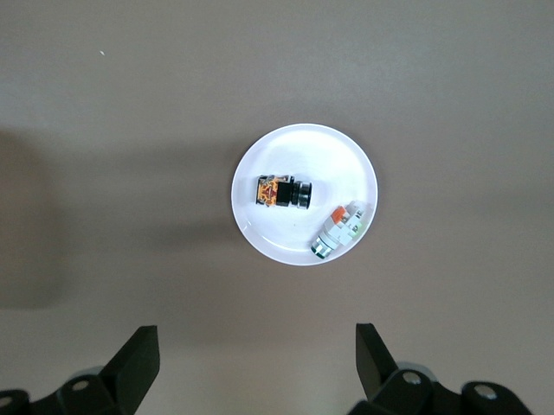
| TCP correction for the plate seen at x=314, y=153 | right: 59 millimetres, up: 99 millimetres |
